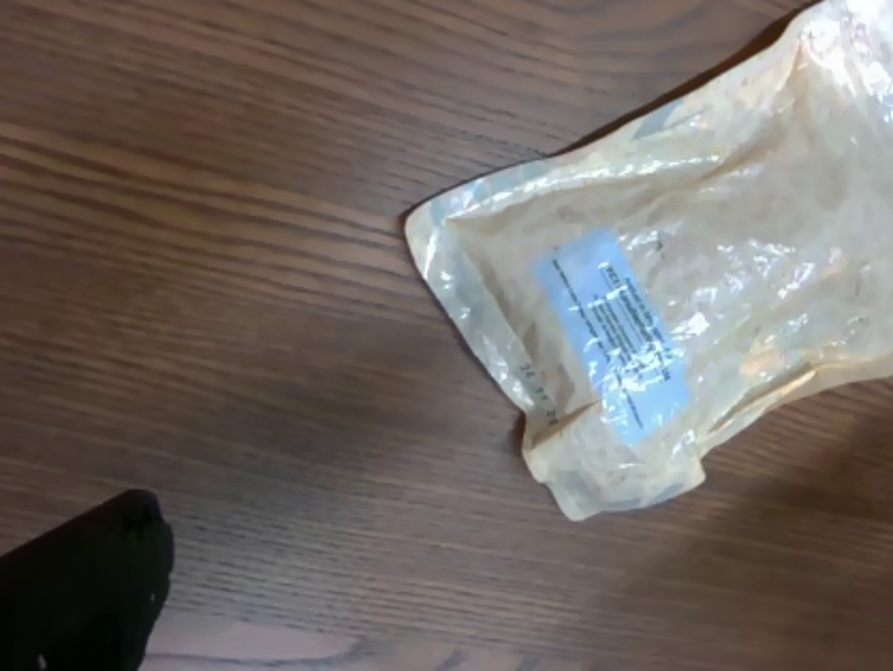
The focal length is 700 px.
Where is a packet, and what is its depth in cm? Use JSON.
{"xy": [714, 266], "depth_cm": 26.2}
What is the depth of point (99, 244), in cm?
24.2
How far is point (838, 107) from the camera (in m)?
0.28
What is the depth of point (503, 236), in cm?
26.3
